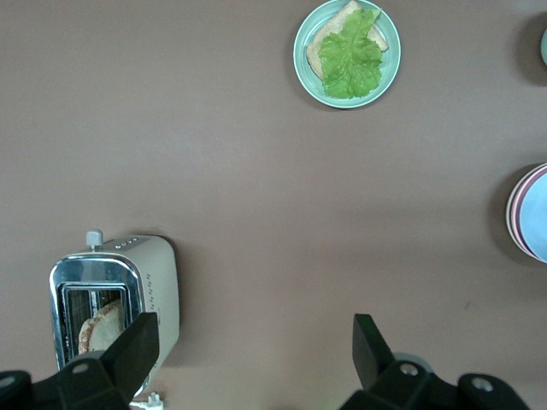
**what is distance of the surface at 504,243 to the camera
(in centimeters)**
66 cm

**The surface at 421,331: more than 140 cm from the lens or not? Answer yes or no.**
no

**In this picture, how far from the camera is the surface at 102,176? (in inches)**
27 in

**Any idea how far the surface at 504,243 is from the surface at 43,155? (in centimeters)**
96 cm

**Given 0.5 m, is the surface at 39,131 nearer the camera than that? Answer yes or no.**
no

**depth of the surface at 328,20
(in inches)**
24 in

